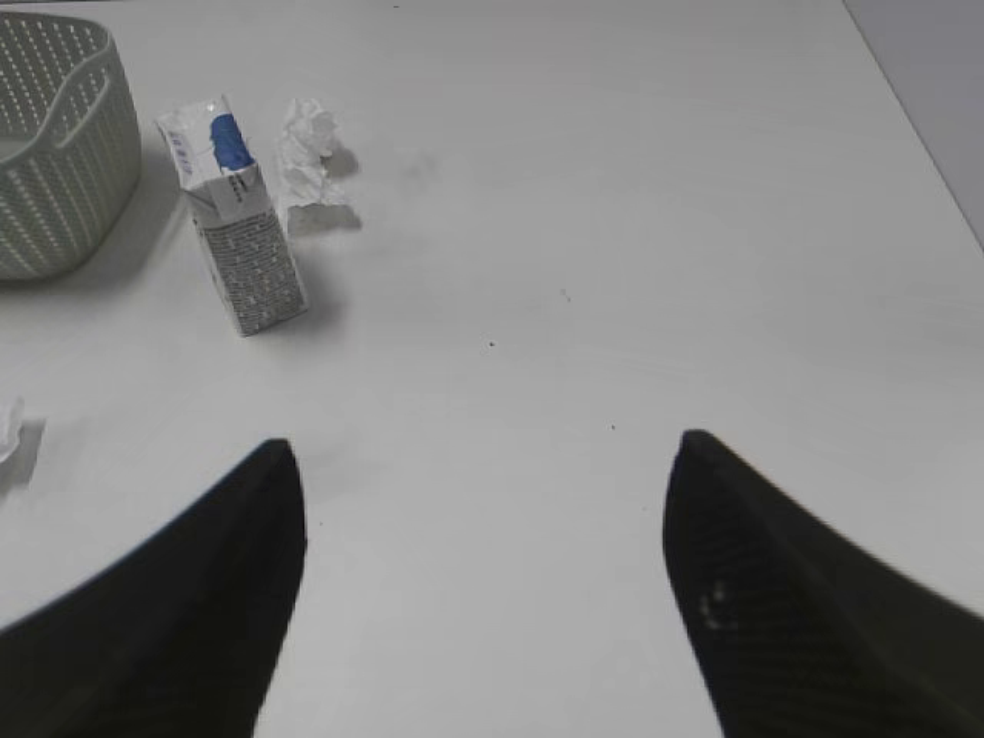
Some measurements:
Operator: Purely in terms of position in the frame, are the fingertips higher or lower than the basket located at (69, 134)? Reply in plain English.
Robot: In the frame, the fingertips appear lower than the basket located at (69, 134).
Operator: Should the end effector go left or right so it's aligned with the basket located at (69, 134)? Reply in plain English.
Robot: The basket located at (69, 134) lies to the gripper's left.
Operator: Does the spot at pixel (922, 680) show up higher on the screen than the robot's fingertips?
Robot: No.
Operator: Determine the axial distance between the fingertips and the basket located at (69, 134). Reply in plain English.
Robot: The remaining forward travel before the fingers are even with the basket located at (69, 134) is 303 mm.
